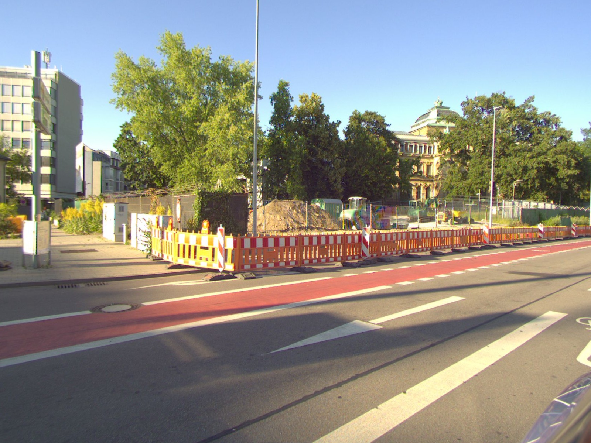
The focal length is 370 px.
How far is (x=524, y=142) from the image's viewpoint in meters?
63.0

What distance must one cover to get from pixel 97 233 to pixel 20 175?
50.5 metres

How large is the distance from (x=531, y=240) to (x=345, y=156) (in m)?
31.6

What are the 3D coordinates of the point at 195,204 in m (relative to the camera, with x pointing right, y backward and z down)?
(-4.20, -15.17, -0.68)

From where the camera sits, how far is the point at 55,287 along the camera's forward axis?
7931 mm

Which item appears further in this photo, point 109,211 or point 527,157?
point 527,157

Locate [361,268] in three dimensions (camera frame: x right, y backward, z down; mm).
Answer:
(2026, -11538, 1401)

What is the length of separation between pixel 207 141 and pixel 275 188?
42.8 feet

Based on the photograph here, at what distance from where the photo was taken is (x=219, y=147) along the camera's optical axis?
38.3 metres

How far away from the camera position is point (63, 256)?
11655 mm

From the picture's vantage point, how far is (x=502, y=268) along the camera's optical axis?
38.0 ft

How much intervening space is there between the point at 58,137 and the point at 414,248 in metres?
76.3

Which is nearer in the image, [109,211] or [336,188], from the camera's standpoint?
[109,211]

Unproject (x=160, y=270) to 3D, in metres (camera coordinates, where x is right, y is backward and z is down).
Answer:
(-3.75, -9.94, 1.29)

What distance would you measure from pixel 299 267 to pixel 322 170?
138 feet

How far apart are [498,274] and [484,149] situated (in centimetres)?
6380

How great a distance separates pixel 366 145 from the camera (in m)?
53.4

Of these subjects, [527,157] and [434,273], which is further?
[527,157]

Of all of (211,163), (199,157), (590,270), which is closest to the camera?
(590,270)

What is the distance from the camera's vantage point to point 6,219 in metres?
21.2

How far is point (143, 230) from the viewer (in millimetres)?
12802

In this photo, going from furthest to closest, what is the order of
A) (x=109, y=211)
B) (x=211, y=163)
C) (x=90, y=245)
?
(x=211, y=163) > (x=109, y=211) > (x=90, y=245)

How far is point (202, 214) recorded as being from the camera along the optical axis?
604 inches
